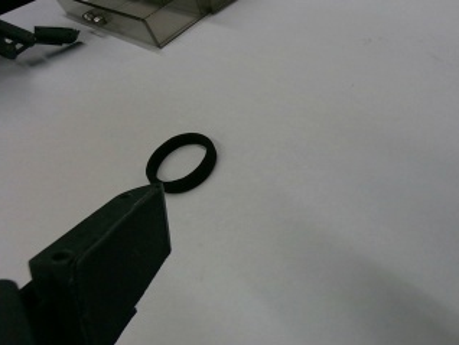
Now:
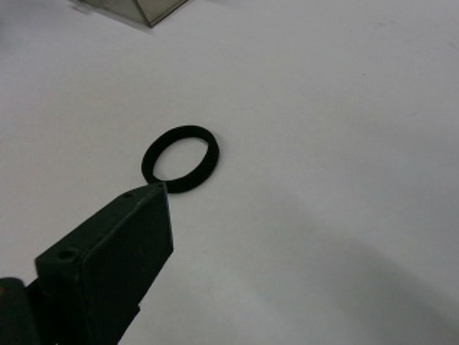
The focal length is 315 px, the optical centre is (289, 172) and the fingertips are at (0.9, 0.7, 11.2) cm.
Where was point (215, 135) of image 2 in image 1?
[213, 141]
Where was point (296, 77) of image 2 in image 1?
[291, 89]
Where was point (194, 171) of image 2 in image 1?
[192, 173]
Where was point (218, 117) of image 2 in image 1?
[217, 125]
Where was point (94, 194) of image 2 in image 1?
[102, 195]
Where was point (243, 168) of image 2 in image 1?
[238, 170]
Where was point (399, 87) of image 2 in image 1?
[386, 96]
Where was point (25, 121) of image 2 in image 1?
[44, 133]
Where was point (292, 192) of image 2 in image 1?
[282, 192]
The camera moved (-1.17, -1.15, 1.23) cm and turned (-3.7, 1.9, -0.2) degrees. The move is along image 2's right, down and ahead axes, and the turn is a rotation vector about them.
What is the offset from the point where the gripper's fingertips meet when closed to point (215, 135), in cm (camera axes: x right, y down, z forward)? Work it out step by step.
Match in image 1: (213, 141)
Lens distortion: small
Corrected for the turn = (213, 141) rotated by (3.7, -1.9, 0.2) degrees = (201, 120)
Parallax in y = 120 - 135 = -15 px
Pixels from centre = 120 - 172 = -52 px
Depth = (focal length * move down - pixels from centre * move ahead) / parallax = (315 * (-1.15) - (-52) * 1.23) / (-15) = (-362.25 - (-63.96)) / (-15) = -298.29 / (-15) = 19.9 cm
Right of the camera = (x - centre x) * depth / focal length = (215 - 289) * 19.9 / 315 = -4.7 cm
Down from the camera = (y - centre y) * depth / focal length = (135 - 172) * 19.9 / 315 = -2.3 cm
From the fingertips = (right, down, depth) - fingertips = (-4.7, -2.3, 19.9) - (0.9, 0.7, 11.2) = (-5.6, -3.0, 8.7) cm
Between the fingers? no
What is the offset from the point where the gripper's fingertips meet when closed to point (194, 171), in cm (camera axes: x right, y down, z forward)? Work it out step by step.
Match in image 1: (192, 173)
Lens distortion: small
Corrected for the turn = (192, 173) rotated by (3.7, -1.9, 0.2) degrees = (180, 152)
Parallax in y = 152 - 171 = -19 px
Pixels from centre = 152 - 172 = -20 px
Depth = (focal length * move down - pixels from centre * move ahead) / parallax = (315 * (-1.15) - (-20) * 1.23) / (-19) = (-362.25 - (-24.6)) / (-19) = -337.65 / (-19) = 17.8 cm
Right of the camera = (x - centre x) * depth / focal length = (194 - 289) * 17.8 / 315 = -5.4 cm
Down from the camera = (y - centre y) * depth / focal length = (171 - 172) * 17.8 / 315 = -0.1 cm
From the fingertips = (right, down, depth) - fingertips = (-5.4, -0.1, 17.8) - (0.9, 0.7, 11.2) = (-6.3, -0.8, 6.6) cm
Between the fingers? no
